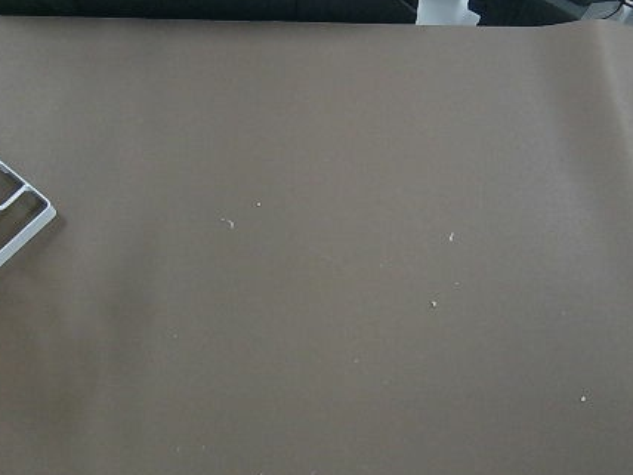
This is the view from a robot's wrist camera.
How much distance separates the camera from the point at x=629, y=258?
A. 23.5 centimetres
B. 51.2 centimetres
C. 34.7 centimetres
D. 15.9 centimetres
B

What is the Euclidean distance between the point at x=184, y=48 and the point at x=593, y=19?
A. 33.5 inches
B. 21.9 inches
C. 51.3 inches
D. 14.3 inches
D

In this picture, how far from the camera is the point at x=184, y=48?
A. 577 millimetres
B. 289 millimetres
A

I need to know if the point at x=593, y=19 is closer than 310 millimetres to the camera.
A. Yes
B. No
B

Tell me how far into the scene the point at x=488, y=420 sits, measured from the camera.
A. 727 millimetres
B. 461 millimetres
B

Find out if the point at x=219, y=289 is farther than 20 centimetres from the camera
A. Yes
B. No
A

